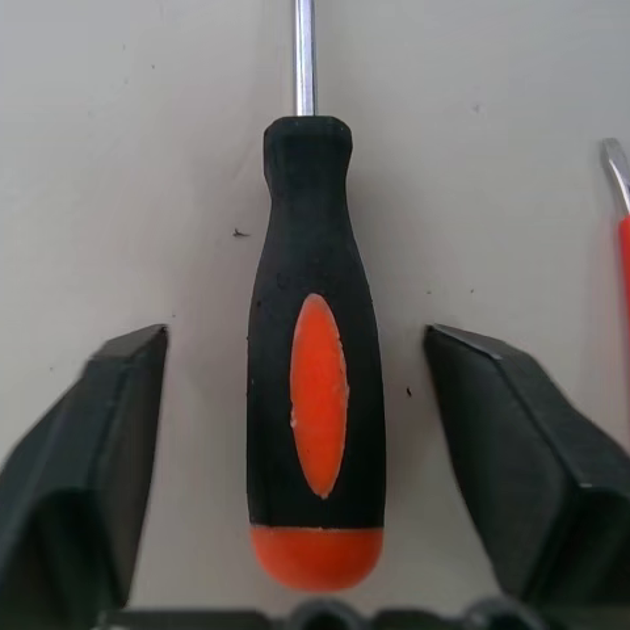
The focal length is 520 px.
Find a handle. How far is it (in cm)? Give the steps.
Position in the image: (316, 356)
Edges: (316, 117), (316, 589)
Size in the image = 589 - 117 = 472 px
Real size ≈ 8.1 cm
Depth = focal length · real size / size in the image = 520 · 8.1 / 472 = 8.9 cm
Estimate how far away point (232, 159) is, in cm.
11.1
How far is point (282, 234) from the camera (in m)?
0.092
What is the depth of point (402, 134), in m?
0.109
